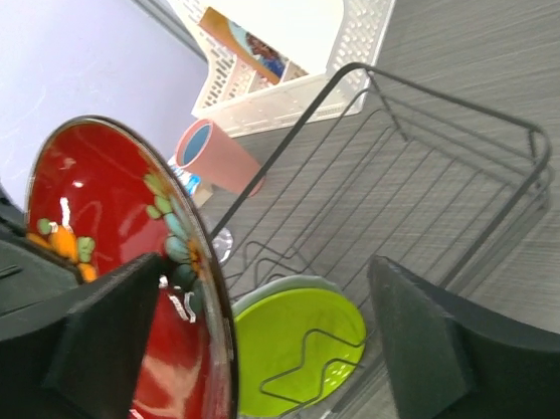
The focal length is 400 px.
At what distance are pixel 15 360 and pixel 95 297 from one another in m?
0.031

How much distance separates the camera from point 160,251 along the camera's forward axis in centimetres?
14.4

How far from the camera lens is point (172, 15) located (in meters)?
0.877

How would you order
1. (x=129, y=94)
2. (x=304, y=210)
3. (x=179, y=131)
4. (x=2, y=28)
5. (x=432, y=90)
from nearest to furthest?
(x=432, y=90) → (x=304, y=210) → (x=2, y=28) → (x=129, y=94) → (x=179, y=131)

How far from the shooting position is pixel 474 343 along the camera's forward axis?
0.075 meters

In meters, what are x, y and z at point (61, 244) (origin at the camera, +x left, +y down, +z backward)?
(0.109, 0.018, -0.193)

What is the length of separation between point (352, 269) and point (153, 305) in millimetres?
338

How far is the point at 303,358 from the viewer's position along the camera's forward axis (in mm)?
354

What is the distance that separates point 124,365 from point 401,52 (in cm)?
55.4

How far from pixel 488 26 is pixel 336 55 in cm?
17.9

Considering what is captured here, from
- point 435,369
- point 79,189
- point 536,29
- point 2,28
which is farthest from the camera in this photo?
point 2,28

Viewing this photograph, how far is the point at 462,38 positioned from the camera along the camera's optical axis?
1.594 ft

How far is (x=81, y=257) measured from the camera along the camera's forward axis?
189 millimetres

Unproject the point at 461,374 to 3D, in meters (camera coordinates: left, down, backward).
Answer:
(-0.037, 0.033, -0.079)

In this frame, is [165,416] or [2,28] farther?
[2,28]

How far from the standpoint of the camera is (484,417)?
72 mm

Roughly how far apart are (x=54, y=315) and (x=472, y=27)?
21.58 inches

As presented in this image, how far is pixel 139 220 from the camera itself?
15.3cm

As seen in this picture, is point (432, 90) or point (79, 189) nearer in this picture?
point (79, 189)

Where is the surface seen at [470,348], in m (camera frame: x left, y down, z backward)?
(-0.037, 0.027, -0.076)

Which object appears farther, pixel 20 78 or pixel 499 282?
pixel 20 78

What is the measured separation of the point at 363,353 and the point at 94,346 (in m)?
0.339

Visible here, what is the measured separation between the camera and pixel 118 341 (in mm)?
106
